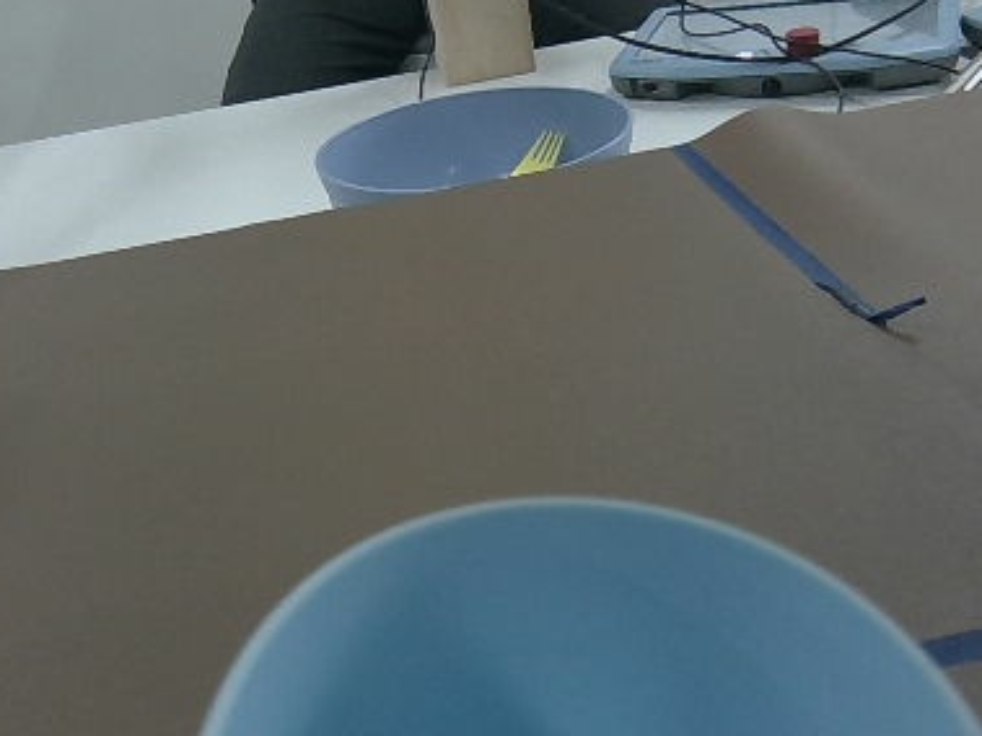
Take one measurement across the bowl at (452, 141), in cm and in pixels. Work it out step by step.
Real size ≈ 19.5 cm
Edges: (316, 167), (624, 108)
Size in the image = √((624 − 316)² + (167 − 108)²) = 314 px
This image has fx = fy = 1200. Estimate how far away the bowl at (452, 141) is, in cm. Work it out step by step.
Distance from the camera = focal length × real size ÷ size in the image = 1200 × 19.5 ÷ 314 = 74.5 cm
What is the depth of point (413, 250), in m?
0.57
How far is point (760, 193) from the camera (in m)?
0.57
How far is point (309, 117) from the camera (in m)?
1.18
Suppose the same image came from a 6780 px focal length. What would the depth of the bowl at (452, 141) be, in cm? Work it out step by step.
Distance from the camera = focal length × real size ÷ size in the image = 6780 × 19.5 ÷ 314 = 421.1 cm
